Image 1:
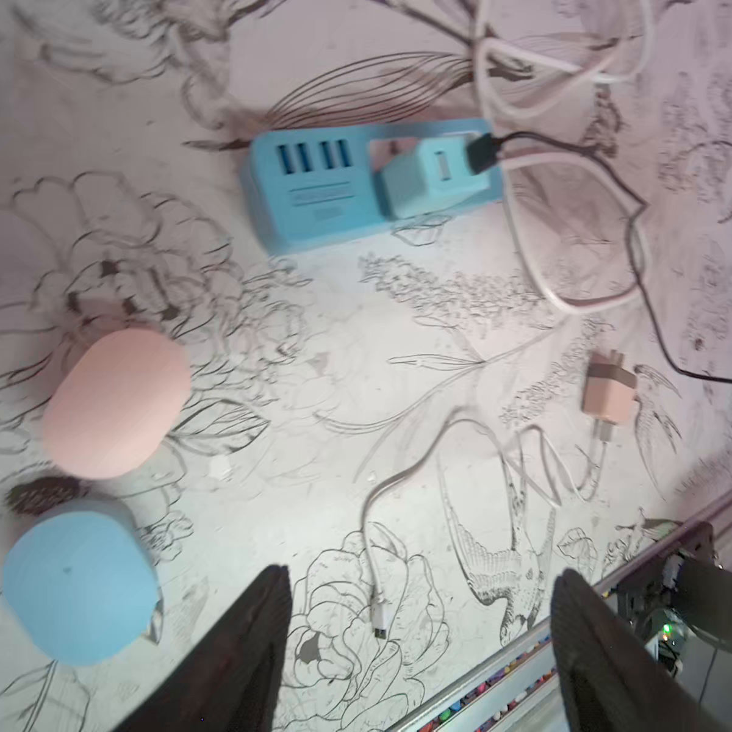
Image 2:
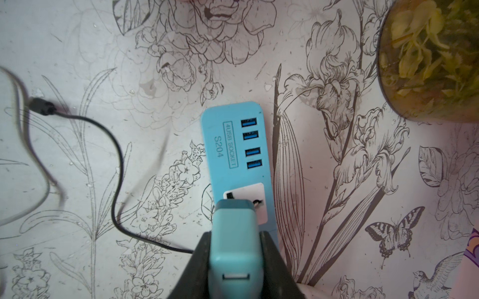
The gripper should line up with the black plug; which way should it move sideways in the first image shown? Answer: Right.
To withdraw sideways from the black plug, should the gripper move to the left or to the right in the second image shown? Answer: Right.
